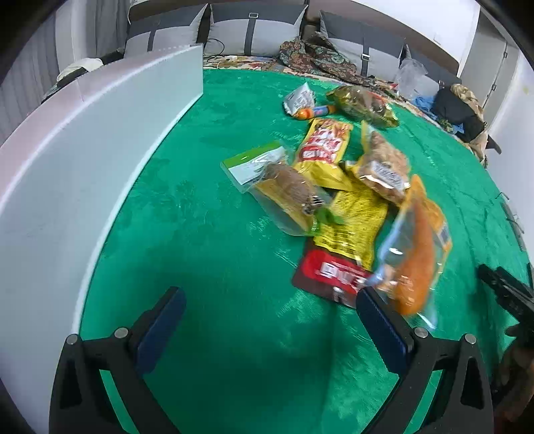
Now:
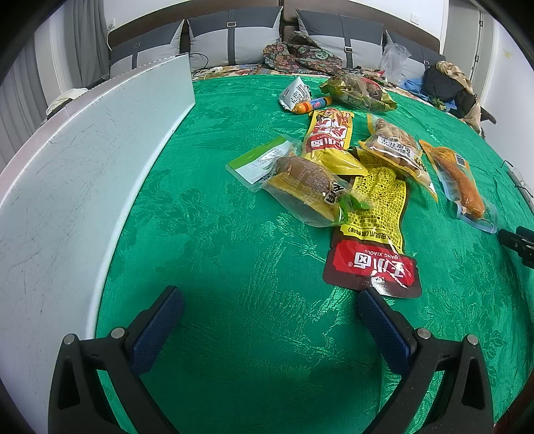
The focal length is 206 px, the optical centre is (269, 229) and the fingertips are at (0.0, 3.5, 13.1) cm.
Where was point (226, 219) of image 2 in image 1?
[213, 214]
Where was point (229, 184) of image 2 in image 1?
[220, 182]
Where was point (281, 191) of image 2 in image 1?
[265, 196]
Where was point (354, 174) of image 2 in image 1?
[338, 188]
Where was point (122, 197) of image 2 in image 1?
[122, 179]
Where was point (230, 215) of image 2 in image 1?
[217, 211]
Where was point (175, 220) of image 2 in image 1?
[167, 209]
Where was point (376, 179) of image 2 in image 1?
[358, 196]
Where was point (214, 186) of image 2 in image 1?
[207, 181]
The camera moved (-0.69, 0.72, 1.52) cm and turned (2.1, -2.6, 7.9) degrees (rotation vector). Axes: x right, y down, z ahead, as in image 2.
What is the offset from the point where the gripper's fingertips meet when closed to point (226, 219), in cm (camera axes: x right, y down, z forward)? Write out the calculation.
Match in image 1: (213, 214)
Lens distortion: small
With the camera's turn undone = (213, 214) rotated by (-2.1, 2.6, -7.9) degrees = (222, 229)
Shift in y = 229 - 219 = 10 px
Pixels from centre = 229 - 229 = 0 px
Depth = (focal length × move down - pixels from centre × move ahead) / shift = (206 × 0.72 - 0 × 1.52) / 10 = (148.32 - 0) / 10 = 148.32 / 10 = 14.8 cm
Right of the camera = (x - centre x) × depth / focal length = (226 - 269) × 14.8 / 206 = -3.1 cm
Down from the camera = (y - centre y) × depth / focal length = (219 - 229) × 14.8 / 206 = -0.7 cm
From the fingertips = (right, down, depth) - fingertips = (-3.1, -0.7, 14.8) - (0.0, 3.5, 13.1) = (-3.1, -4.2, 1.7) cm
Between the fingers? no
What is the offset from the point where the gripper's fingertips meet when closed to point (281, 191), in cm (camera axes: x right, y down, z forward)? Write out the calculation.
Match in image 1: (265, 196)
Lens distortion: small
With the camera's turn undone = (265, 196) rotated by (-2.1, 2.6, -7.9) degrees = (270, 204)
Shift in y = 204 - 191 = 13 px
Pixels from centre = 204 - 229 = -25 px
Depth = (focal length × move down - pixels from centre × move ahead) / shift = (206 × 0.72 - (-25) × 1.52) / 13 = (148.32 - (-38)) / 13 = 186.32 / 13 = 14.3 cm
Right of the camera = (x - centre x) × depth / focal length = (281 - 269) × 14.3 / 206 = 0.8 cm
Down from the camera = (y - centre y) × depth / focal length = (191 - 229) × 14.3 / 206 = -2.6 cm
From the fingertips = (right, down, depth) - fingertips = (0.8, -2.6, 14.3) - (0.0, 3.5, 13.1) = (0.8, -6.1, 1.2) cm
Between the fingers? no
